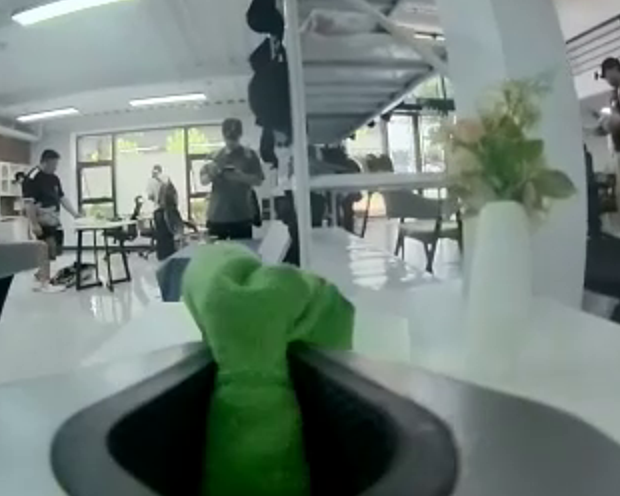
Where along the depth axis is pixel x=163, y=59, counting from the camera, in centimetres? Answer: 311.2 centimetres from the camera.
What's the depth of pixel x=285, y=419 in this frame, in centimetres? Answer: About 8.6 centimetres from the camera.
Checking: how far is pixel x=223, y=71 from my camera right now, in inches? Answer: Approximately 141.5 inches.
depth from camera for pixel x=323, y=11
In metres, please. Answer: 0.678 metres.
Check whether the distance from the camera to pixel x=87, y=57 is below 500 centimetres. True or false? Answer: true
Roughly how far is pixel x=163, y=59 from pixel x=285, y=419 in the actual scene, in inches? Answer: Best guess: 171.3 inches.
